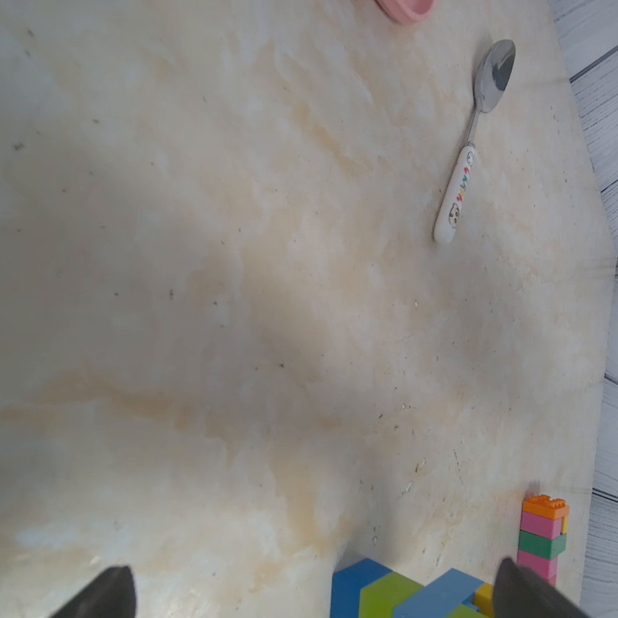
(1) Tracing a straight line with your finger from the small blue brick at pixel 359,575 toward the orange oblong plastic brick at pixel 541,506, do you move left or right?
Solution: right
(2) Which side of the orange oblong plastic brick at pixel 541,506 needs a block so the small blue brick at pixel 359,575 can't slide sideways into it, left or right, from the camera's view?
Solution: left
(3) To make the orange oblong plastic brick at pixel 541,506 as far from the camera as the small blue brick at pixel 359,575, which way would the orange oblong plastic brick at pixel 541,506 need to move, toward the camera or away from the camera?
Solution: toward the camera
